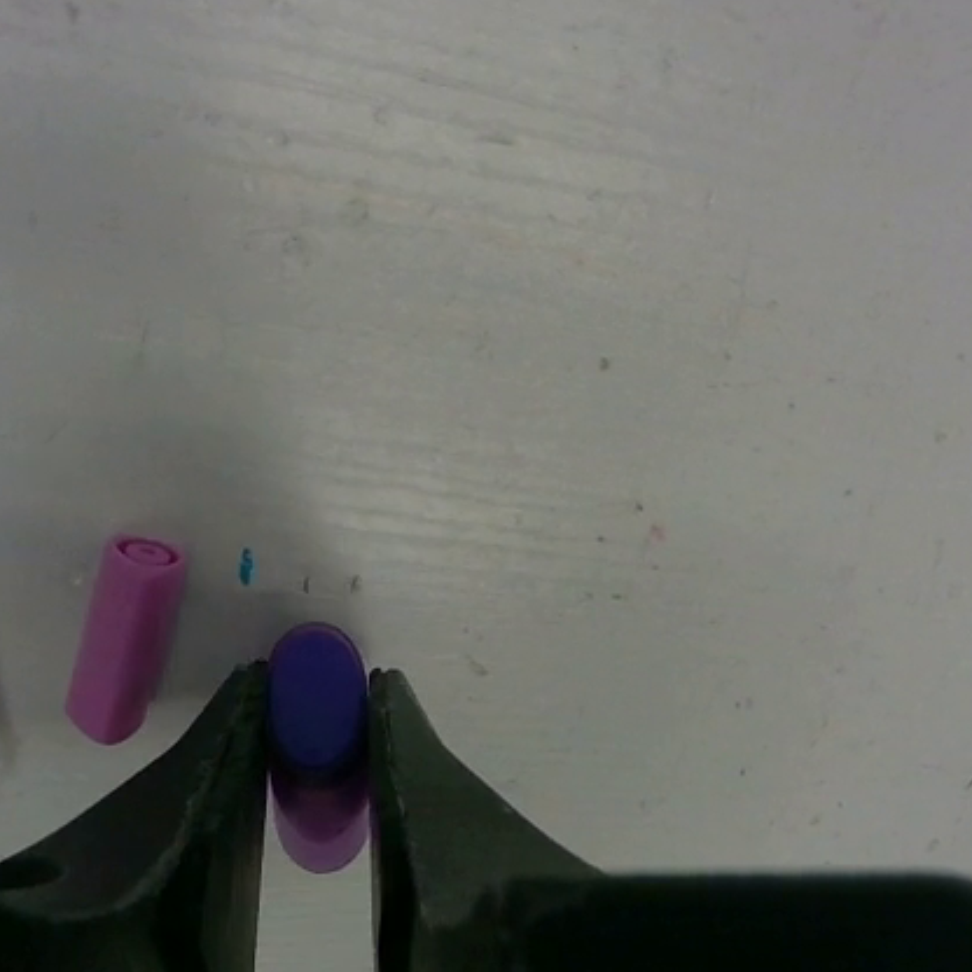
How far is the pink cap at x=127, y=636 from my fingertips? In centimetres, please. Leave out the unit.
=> 3.4
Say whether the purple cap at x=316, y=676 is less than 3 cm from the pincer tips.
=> yes
